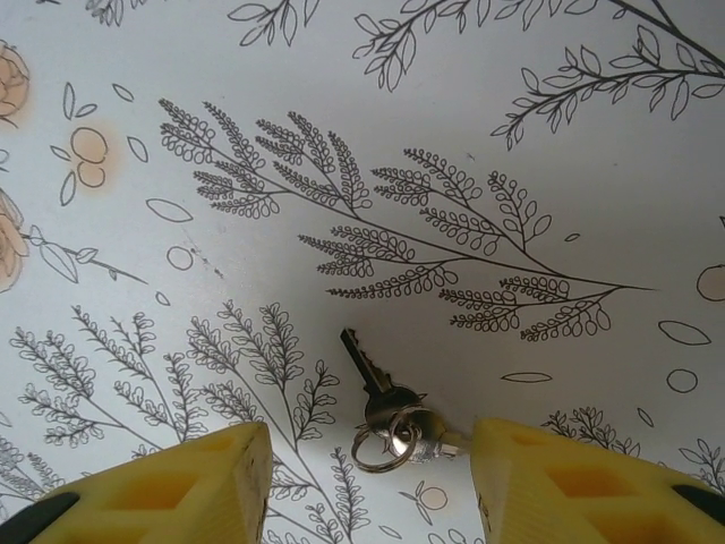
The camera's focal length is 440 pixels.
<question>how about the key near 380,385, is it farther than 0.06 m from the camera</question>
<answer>yep</answer>
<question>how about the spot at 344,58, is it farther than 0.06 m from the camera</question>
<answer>yep</answer>
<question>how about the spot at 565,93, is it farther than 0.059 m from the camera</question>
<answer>yep</answer>
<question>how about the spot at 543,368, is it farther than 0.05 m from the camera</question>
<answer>yep</answer>
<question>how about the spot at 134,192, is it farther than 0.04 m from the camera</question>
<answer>yep</answer>
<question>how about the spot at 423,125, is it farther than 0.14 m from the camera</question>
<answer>nope</answer>
